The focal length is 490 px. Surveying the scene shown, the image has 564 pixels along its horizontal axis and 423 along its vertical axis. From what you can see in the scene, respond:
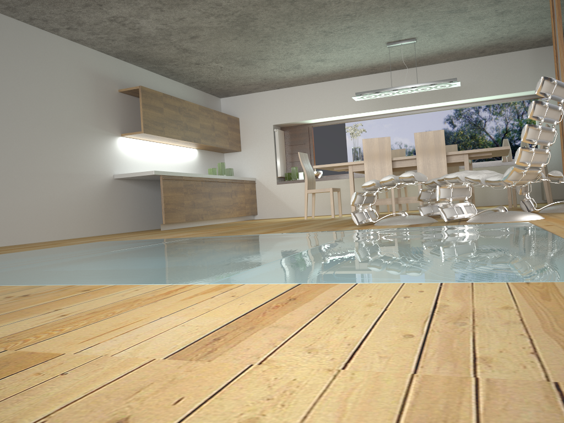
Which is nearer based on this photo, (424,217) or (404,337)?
(404,337)

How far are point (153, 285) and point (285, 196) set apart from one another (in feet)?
25.5

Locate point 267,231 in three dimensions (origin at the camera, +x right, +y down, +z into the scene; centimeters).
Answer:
(-13, 31, 440)

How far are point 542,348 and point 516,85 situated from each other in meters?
8.19

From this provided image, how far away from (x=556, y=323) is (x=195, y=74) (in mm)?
7669

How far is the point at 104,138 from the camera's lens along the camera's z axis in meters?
6.52

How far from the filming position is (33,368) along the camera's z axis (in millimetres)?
733

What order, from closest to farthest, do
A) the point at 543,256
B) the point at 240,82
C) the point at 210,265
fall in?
the point at 543,256 → the point at 210,265 → the point at 240,82

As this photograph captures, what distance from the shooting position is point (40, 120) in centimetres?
554

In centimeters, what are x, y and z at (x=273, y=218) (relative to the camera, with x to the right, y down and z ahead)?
(-16, 41, 897)

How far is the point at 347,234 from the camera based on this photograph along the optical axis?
3.29m

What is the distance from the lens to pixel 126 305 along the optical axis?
1202mm

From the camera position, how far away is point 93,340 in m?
0.88

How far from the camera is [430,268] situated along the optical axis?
1.47 m

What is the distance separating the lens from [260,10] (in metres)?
5.54

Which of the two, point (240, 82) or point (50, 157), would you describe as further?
point (240, 82)

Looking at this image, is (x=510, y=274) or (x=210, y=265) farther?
(x=210, y=265)

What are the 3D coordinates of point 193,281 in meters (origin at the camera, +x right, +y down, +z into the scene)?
(-0.28, 0.27, 1.55)

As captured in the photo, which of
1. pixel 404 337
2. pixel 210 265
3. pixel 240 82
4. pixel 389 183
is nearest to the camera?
pixel 404 337

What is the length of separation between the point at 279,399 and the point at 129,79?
23.5ft

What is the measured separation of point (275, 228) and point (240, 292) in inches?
146

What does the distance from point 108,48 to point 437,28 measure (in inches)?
172

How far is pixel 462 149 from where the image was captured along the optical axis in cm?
853
